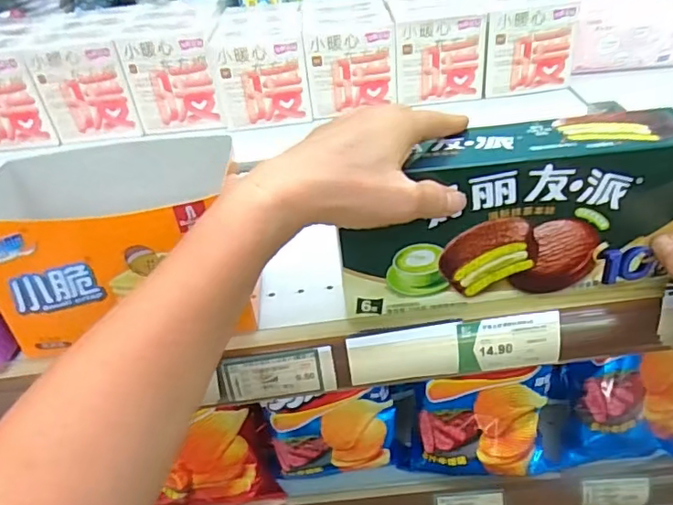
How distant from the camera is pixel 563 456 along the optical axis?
1.520 feet

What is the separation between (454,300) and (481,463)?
16.9 cm

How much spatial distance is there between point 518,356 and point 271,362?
0.550 ft

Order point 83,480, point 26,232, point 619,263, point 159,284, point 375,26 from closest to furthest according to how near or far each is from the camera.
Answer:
point 83,480
point 159,284
point 26,232
point 619,263
point 375,26

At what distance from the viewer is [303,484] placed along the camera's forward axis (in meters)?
0.489

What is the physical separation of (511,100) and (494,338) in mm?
441

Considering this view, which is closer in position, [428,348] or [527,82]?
[428,348]

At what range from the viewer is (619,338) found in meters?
0.365

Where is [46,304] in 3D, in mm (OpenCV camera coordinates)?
(-184, 33, 345)

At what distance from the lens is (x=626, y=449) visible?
1.514 feet

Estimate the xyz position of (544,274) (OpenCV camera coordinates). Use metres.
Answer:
(0.139, 0.015, 0.354)

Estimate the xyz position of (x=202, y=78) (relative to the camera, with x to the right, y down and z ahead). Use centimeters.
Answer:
(-16.4, -21.4, 67.6)

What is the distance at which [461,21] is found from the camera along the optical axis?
0.645m

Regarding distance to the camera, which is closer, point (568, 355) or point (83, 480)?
point (83, 480)

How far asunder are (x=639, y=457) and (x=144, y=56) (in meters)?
0.679

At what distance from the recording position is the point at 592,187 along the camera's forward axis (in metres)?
0.319

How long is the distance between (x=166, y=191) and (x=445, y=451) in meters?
0.309

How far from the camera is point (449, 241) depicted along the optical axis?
1.115 ft

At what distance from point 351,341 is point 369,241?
0.070m

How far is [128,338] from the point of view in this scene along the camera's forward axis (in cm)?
23.7

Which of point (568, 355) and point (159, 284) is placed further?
point (568, 355)

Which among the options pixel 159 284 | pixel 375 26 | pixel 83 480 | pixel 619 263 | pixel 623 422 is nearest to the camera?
pixel 83 480

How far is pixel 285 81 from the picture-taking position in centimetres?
66.5
